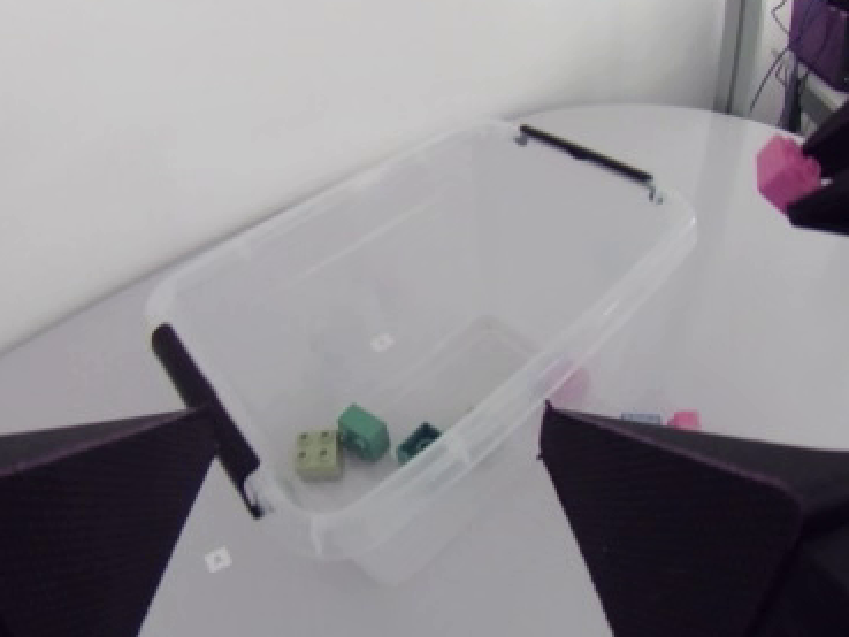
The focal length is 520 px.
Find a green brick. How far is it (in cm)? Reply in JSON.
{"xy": [360, 426], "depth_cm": 36.0}
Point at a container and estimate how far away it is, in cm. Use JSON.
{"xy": [422, 297], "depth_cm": 41.2}
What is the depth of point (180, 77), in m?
0.502
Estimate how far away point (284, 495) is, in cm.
17.9
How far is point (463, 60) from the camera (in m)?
0.685
